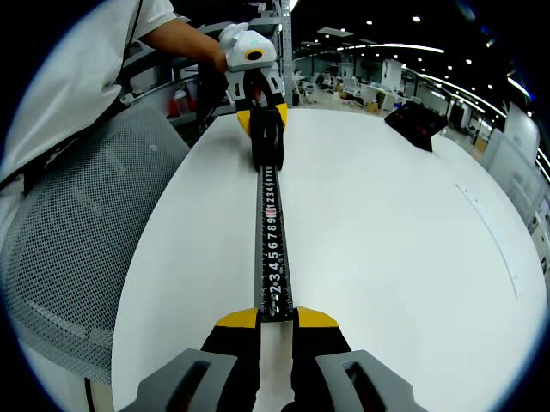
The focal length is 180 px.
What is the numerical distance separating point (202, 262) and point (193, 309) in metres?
0.05

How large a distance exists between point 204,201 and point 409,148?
18.04 inches

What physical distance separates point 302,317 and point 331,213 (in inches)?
5.15

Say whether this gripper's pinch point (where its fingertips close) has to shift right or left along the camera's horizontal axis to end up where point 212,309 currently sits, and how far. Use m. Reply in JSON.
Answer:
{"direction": "left", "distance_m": 0.057}

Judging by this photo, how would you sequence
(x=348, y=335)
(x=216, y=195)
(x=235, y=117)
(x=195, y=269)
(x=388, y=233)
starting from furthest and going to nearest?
(x=235, y=117) > (x=216, y=195) > (x=388, y=233) > (x=195, y=269) > (x=348, y=335)

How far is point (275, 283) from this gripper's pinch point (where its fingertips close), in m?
0.01

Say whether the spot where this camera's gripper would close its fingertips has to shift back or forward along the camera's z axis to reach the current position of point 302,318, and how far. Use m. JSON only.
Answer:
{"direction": "back", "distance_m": 0.037}

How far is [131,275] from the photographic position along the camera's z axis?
0.14 metres

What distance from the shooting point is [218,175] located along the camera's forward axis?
254 mm

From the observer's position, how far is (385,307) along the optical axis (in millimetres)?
124

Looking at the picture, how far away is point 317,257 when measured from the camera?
16.2 cm

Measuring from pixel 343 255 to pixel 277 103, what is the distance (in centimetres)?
24.9

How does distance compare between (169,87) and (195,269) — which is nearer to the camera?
(195,269)

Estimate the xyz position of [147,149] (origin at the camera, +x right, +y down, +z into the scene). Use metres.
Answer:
(-0.239, -0.126, 0.256)

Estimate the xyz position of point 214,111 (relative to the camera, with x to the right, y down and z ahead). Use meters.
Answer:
(-0.403, -0.688, 0.975)

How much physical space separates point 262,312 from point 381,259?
0.399ft

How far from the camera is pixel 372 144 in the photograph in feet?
1.07

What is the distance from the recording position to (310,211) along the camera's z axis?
0.655 ft

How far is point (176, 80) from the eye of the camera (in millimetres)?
915

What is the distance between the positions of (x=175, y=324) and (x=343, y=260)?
16.1 cm

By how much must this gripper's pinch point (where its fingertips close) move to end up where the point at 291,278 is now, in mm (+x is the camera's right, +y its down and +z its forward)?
(8, -10, 23)

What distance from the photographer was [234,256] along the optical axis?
0.538ft

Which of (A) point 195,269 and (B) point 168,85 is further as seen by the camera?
(B) point 168,85

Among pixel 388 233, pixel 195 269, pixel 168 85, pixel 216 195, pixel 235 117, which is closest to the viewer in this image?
pixel 195 269

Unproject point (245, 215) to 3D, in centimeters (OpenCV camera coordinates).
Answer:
(-3.5, -0.2, 19.8)

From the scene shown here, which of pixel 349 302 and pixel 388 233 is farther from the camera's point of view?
pixel 388 233

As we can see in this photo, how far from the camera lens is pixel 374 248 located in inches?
6.46
